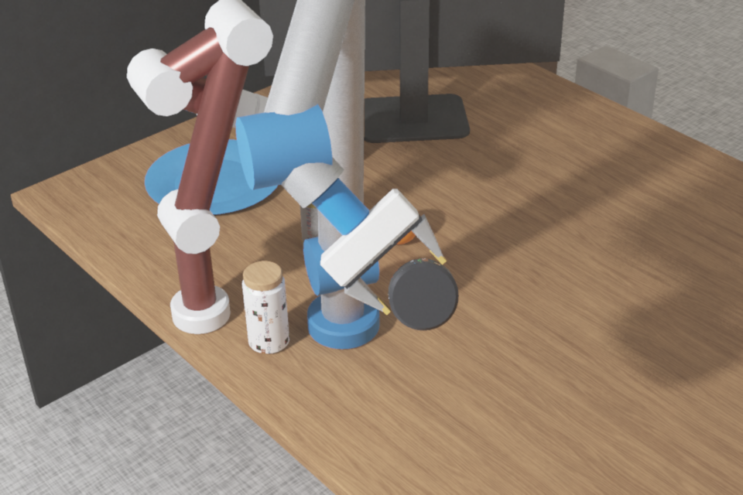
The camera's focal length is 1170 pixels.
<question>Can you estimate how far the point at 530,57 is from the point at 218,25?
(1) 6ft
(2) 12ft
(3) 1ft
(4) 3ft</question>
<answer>4</answer>
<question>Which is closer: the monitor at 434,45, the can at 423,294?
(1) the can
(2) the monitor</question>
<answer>1</answer>
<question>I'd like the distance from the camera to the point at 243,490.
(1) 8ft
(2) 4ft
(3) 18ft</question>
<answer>1</answer>
